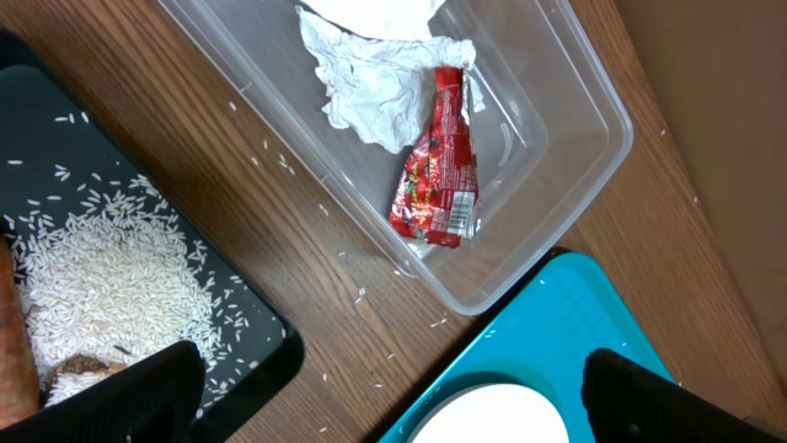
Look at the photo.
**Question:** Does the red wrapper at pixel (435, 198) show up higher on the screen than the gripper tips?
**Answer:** Yes.

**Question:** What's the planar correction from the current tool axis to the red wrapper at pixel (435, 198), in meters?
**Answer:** To center the red wrapper at pixel (435, 198) on the tool axis, the gripper moves 0.033 m to the right and 0.049 m down.

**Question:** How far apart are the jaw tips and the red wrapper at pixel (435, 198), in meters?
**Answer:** About 0.228 m straight-line.

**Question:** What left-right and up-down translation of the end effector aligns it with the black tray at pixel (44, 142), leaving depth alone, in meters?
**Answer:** Go 0.216 m to the left and 0.010 m up.

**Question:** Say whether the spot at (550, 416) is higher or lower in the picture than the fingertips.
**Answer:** In the picture, the spot at (550, 416) appears lower than the fingertips.

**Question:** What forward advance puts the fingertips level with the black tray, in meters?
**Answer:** About 0.170 m, forward only.

